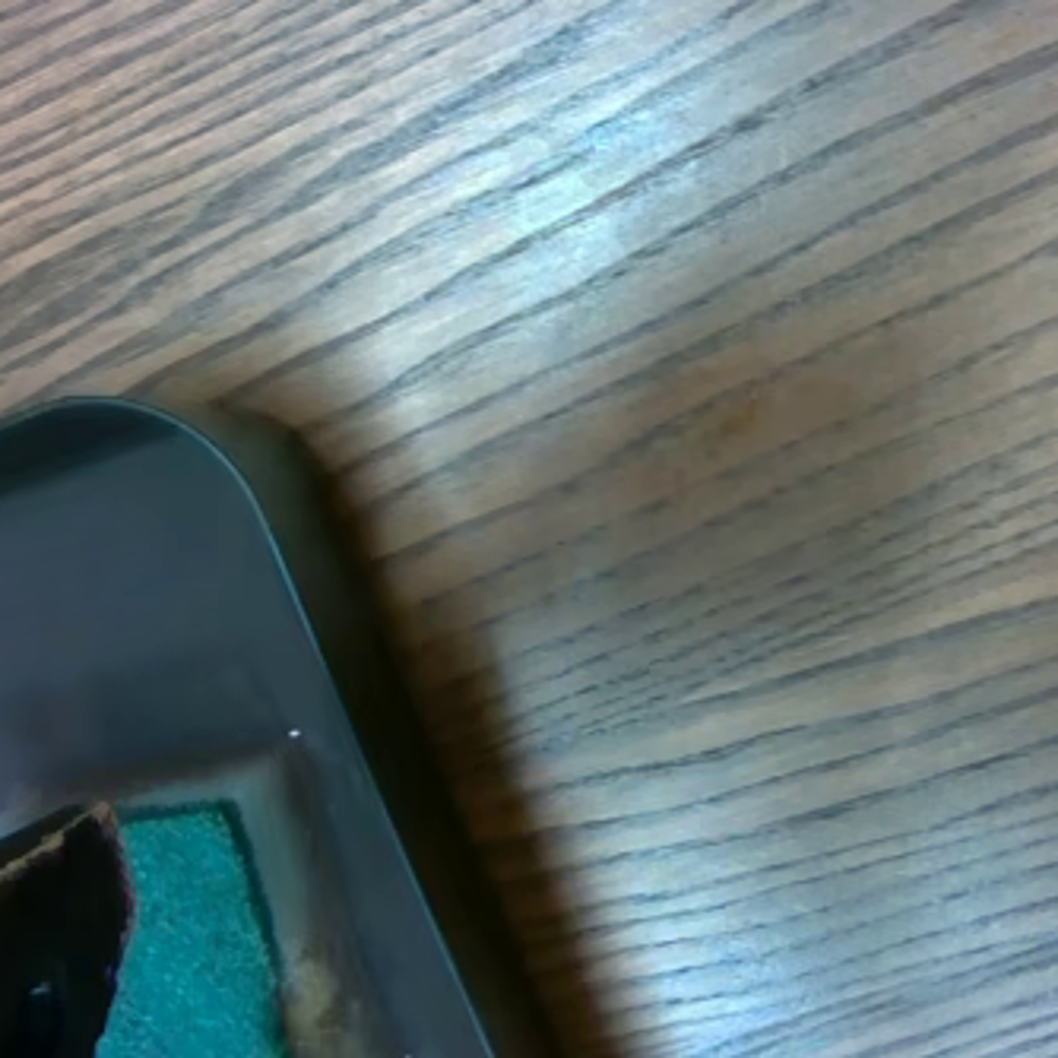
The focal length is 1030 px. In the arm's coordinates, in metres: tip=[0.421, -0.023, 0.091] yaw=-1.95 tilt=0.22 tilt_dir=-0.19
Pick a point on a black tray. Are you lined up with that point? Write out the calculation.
Black tray: pixel (64, 609)
Going straight down, the gripper lands at: (640, 563)
Error right in the picture ≈ -0.111 m
Error up in the picture ≈ -0.012 m
Picture right, in the arm's axes = (cos(yaw), sin(yaw)) = (cos(-1.95), sin(-1.95)) = (-0.370, -0.929)
Picture up, in the arm's axes = (-sin(yaw), cos(yaw)) = (0.929, -0.370)
Move = error right × picture right + error up × picture up = -0.111 × (-0.370, -0.929) + (-0.012) × (0.929, -0.370) = (0.030, 0.108) m
New position = tip + move = (0.421, -0.023) + (0.030, 0.108) = (0.451, 0.085) m
Length of the move = √(0.030² + 0.108²) = 0.112 m
Lined up (within 0.02 m)? 0.112 ≥ 0.02, so no
